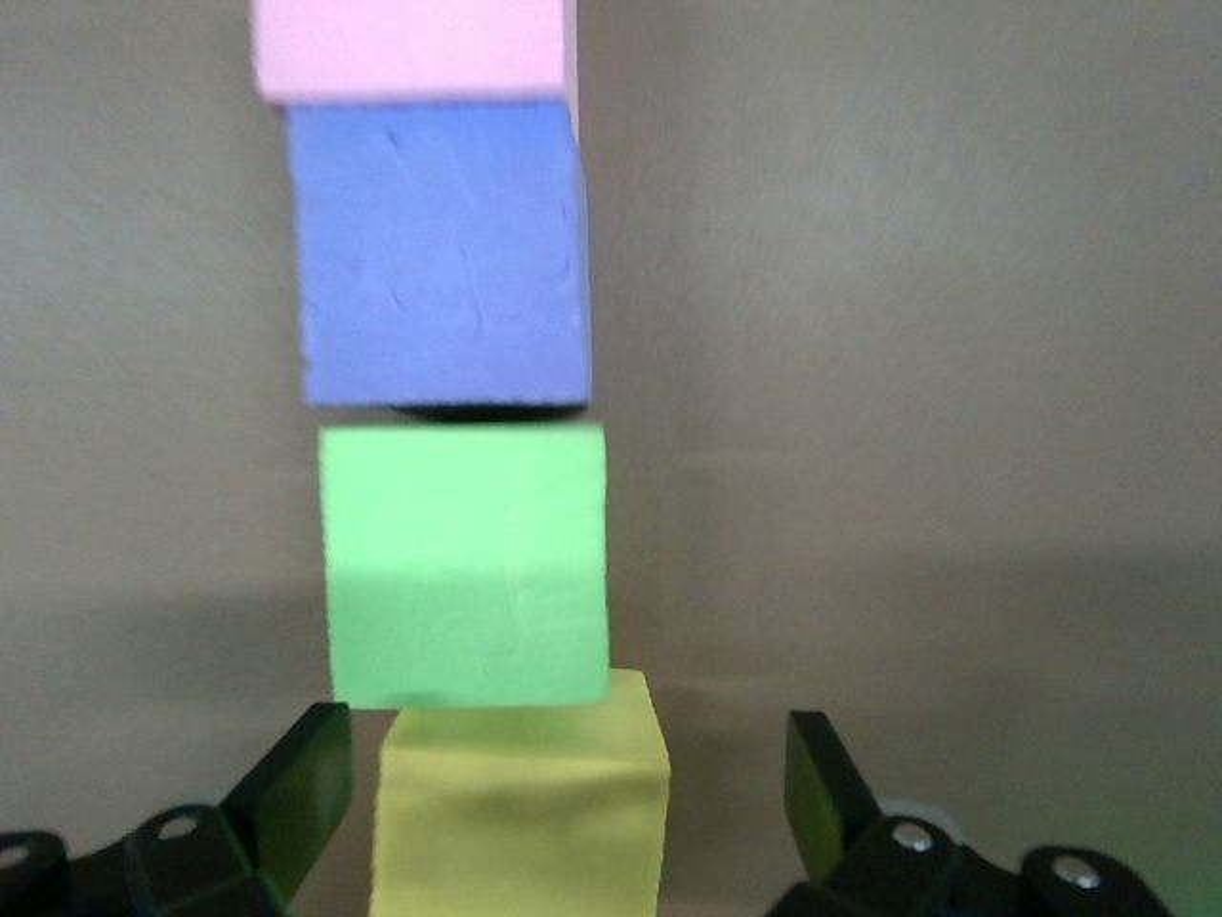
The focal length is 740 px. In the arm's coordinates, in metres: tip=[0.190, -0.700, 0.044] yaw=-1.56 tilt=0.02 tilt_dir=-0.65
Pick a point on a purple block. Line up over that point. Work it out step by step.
Purple block: at (443, 258)
Going straight down, the gripper lands at: (570, 746)
Gap right in the image ≈ -0.021 m
Gap up in the image ≈ 0.103 m
Image right, in the arm's axes = (cos(yaw), sin(yaw)) = (cos(-1.56), sin(-1.56)) = (0.011, -1.000)
Image up, in the arm's axes = (-sin(yaw), cos(yaw)) = (1.000, 0.011)
Move = gap right × image right + gap up × image up = -0.021 × (0.011, -1.000) + 0.103 × (1.000, 0.011) = (0.103, 0.022) m
Target = tip + move = (0.190, -0.700) + (0.103, 0.022) = (0.293, -0.678) m
Length of the move = √(0.103² + 0.022²) = 0.105 m
Lined up already (within 0.02 m)? 0.105 ≥ 0.02, so no
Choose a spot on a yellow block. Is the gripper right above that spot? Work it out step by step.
Yellow block: at (520, 812)
Going straight down, the gripper lands at: (570, 746)
Gap right in the image ≈ -0.010 m
Gap up in the image ≈ -0.007 m
Image right, in the arm's axes = (cos(yaw), sin(yaw)) = (cos(-1.56), sin(-1.56)) = (0.011, -1.000)
Image up, in the arm's axes = (-sin(yaw), cos(yaw)) = (1.000, 0.011)
Move = gap right × image right + gap up × image up = -0.010 × (0.011, -1.000) + (-0.007) × (1.000, 0.011) = (-0.007, 0.010) m
Target = tip + move = (0.190, -0.700) + (-0.007, 0.010) = (0.183, -0.690) m
Length of the move = √((-0.007)² + 0.010²) = 0.012 m
Lined up (within 0.02 m)? 0.012 < 0.02, so yes
